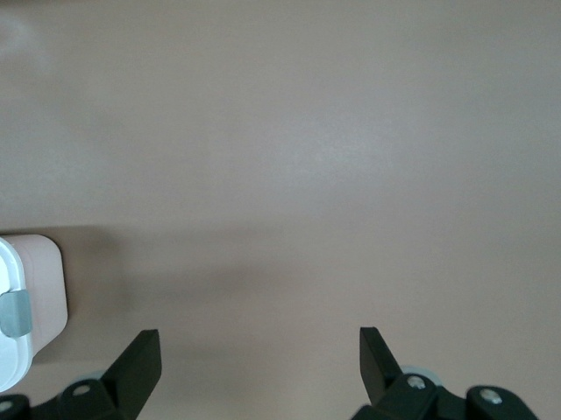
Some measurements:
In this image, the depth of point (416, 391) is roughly 101 mm.
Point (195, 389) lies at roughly 644 mm from the camera.
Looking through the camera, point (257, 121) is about 603 mm away.
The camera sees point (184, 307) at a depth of 630 mm.
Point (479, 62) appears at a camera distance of 595 mm.
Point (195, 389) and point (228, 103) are 539 mm apart.
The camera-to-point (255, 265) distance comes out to 625 mm.
